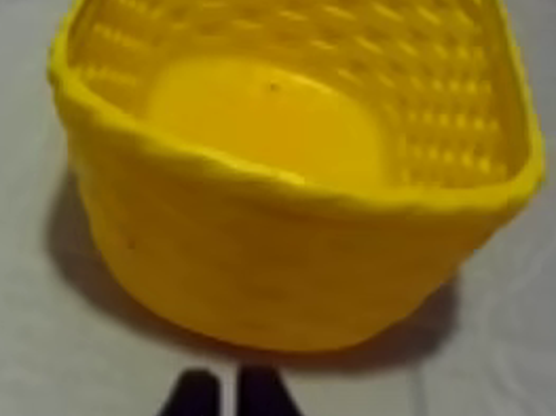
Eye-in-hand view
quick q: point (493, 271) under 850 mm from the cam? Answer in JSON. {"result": true}
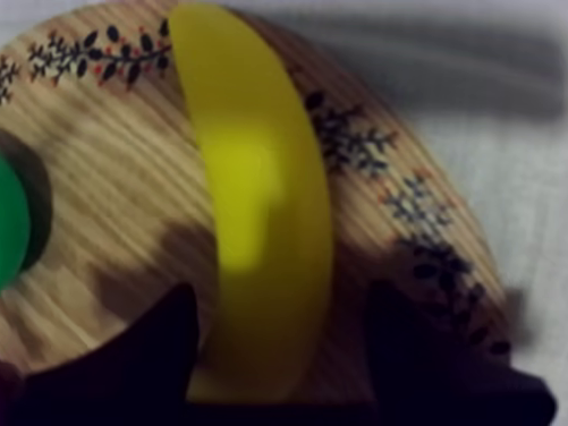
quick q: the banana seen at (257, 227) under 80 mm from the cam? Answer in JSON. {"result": false}
